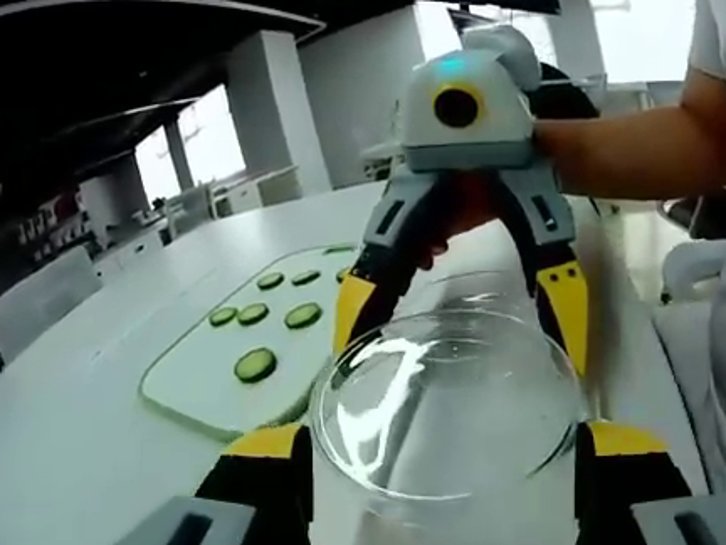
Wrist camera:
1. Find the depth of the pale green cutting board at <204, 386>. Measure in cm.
Somewhere near 24.2 cm.
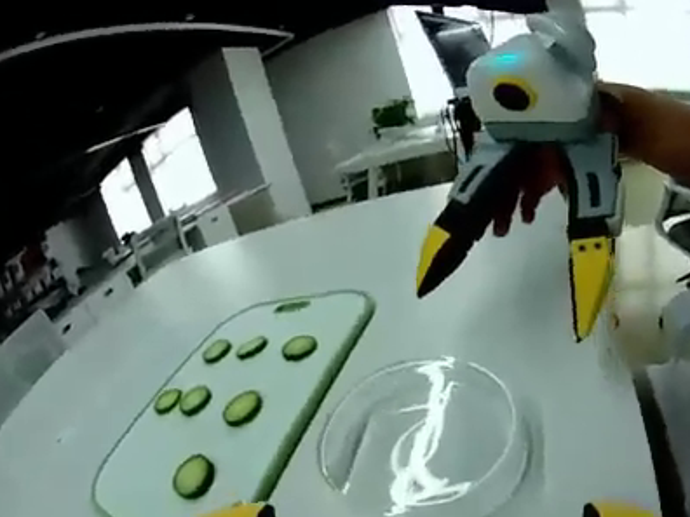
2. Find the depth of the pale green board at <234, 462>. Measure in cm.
Somewhere near 19.7 cm.
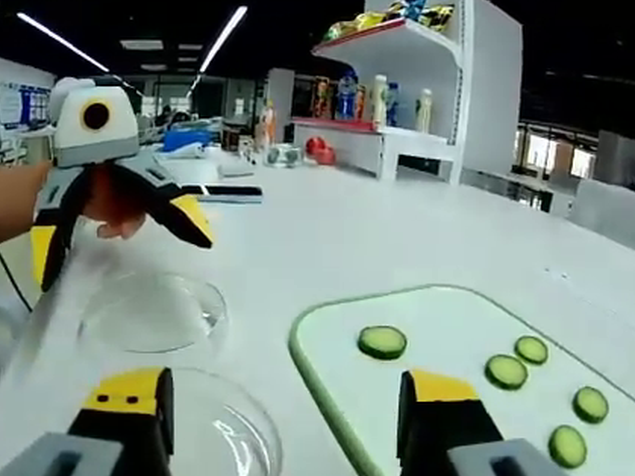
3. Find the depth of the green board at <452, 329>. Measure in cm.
Somewhere near 23.0 cm.
